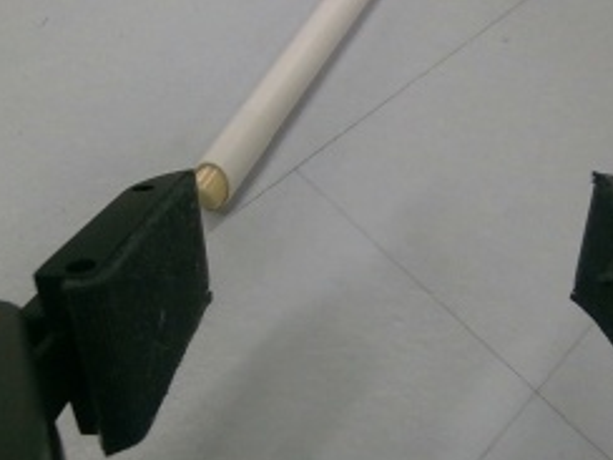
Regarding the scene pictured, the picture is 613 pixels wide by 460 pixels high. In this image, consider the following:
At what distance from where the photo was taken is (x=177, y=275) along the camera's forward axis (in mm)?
96

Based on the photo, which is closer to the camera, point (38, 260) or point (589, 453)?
point (589, 453)

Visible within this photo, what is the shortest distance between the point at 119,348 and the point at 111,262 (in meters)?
0.012

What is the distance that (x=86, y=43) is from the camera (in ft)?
0.619

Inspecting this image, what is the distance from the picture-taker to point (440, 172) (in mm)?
165

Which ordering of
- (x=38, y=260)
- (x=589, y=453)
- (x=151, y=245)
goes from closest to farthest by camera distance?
(x=151, y=245) → (x=589, y=453) → (x=38, y=260)

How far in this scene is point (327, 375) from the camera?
135mm

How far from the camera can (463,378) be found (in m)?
0.134

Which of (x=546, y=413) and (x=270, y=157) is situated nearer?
(x=546, y=413)

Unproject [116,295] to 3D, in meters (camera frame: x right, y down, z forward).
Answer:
(-0.026, 0.009, 0.076)

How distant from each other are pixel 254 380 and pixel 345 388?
0.022 m

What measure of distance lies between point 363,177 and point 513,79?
68 mm

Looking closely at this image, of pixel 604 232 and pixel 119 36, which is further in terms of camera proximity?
pixel 119 36

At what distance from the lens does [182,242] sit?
0.099 m

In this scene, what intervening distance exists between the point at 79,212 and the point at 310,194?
6.5 cm

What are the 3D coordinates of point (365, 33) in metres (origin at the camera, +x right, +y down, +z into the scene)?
(0.021, -0.068, 0.192)

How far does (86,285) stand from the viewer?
0.240 feet

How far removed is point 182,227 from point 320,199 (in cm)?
6.7

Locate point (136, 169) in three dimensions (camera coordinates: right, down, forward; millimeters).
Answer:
(-49, -17, 164)

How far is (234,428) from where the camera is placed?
12.9 centimetres

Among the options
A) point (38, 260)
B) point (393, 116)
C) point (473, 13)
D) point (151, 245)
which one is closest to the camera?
point (151, 245)

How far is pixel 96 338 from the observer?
2.95 inches

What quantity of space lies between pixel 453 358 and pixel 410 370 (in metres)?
0.012
